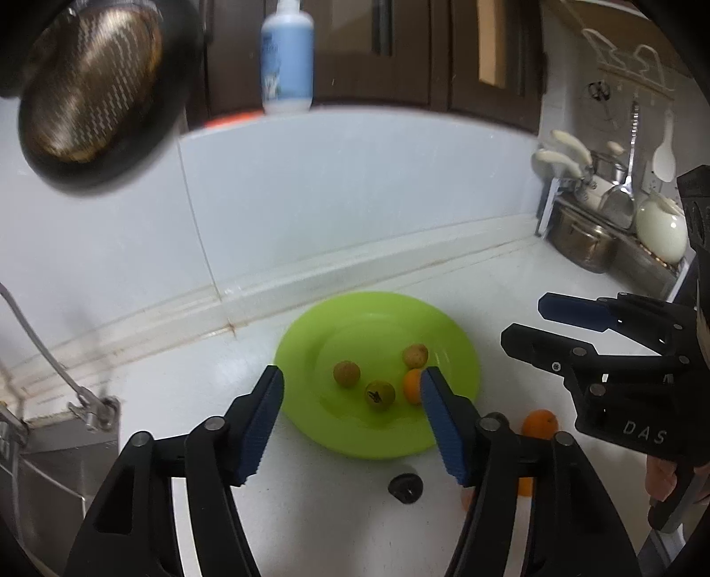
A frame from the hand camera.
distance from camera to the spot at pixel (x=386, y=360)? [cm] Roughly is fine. It's about 29cm away.
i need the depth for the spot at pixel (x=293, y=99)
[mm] It's 225mm away.
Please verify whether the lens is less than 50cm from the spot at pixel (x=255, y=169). yep
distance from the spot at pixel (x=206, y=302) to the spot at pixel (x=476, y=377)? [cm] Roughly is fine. Approximately 32cm.
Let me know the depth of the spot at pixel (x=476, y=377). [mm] Around 250mm.
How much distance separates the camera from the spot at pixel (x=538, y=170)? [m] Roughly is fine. That's 0.45m.
